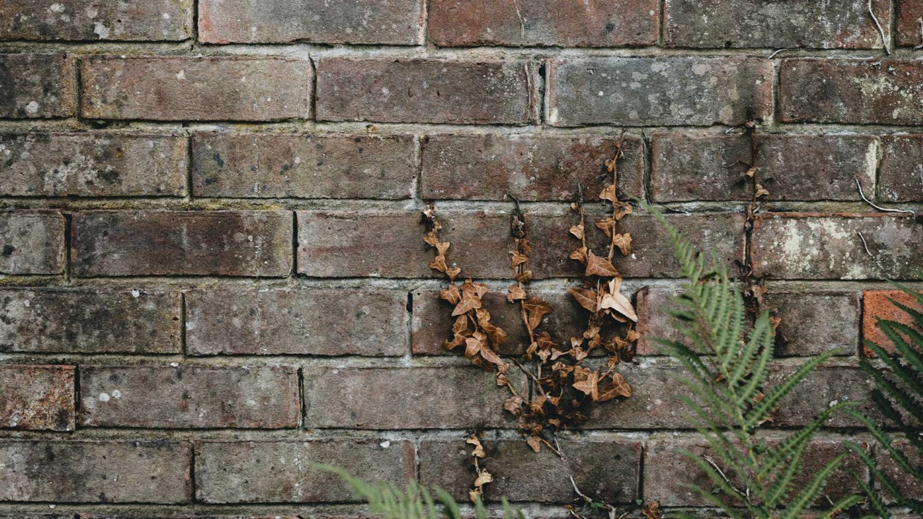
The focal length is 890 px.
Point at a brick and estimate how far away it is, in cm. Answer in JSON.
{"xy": [194, 88], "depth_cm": 85.7}
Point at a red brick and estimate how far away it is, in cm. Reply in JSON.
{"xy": [657, 91], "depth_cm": 86.0}
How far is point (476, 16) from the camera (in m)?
0.860
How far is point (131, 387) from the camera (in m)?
0.860
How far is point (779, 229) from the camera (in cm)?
86.2
